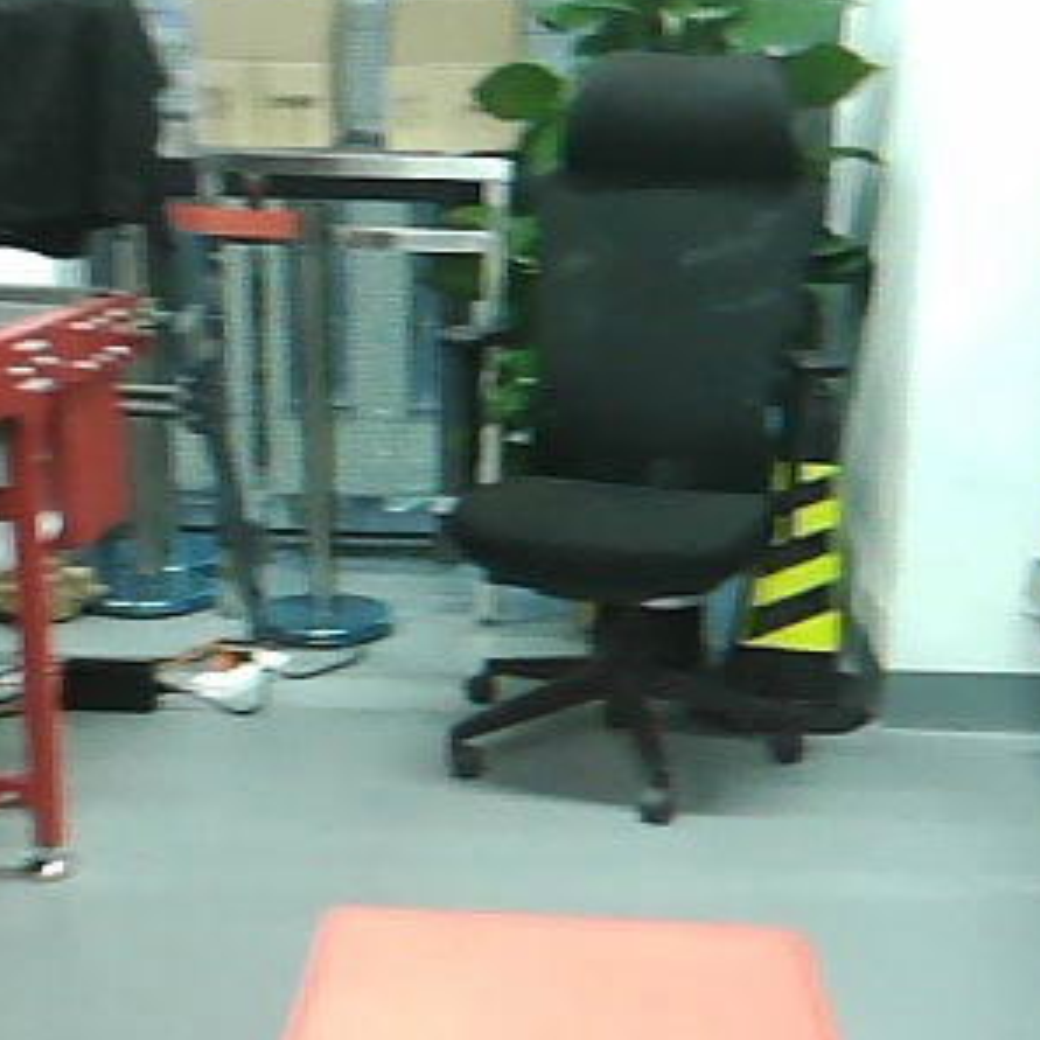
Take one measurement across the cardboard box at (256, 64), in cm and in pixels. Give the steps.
True size ≈ 27.7 cm
Opposite edges: (197, 64), (337, 64)
Apparent size = 337 − 197 = 140 px
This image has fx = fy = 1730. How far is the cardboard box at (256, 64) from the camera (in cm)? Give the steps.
Distance from the camera = focal length × true size ÷ apparent size = 1730 × 27.7 ÷ 140 = 342.3 cm
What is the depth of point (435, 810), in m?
2.770
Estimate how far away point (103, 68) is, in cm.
243.8
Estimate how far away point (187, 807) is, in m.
2.777
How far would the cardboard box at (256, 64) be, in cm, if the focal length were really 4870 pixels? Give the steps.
Distance from the camera = focal length × true size ÷ apparent size = 4870 × 27.7 ÷ 140 = 963.6 cm
